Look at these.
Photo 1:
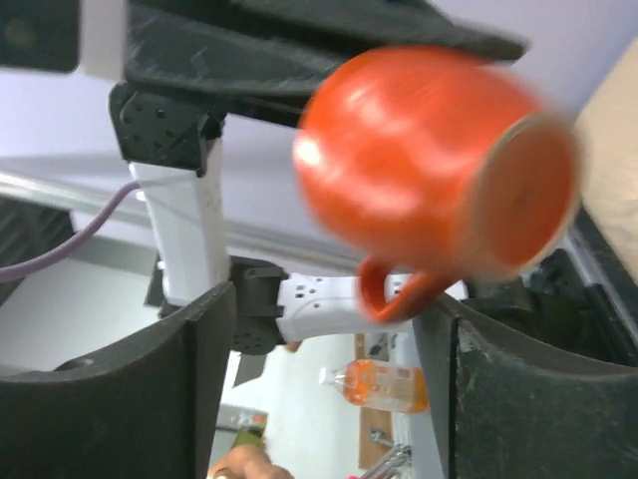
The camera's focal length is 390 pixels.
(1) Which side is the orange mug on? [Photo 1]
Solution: Right
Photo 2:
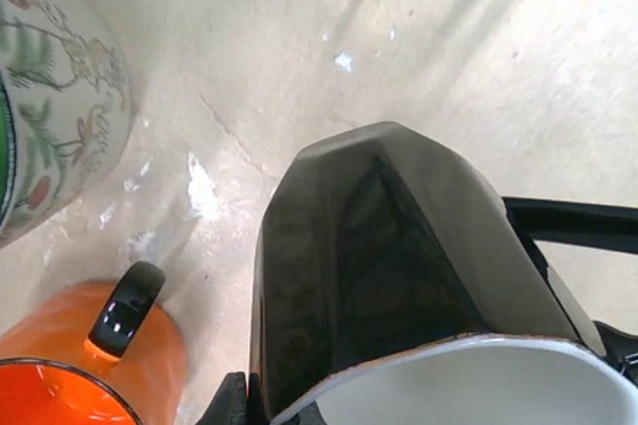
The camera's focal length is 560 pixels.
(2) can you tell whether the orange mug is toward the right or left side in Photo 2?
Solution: Left
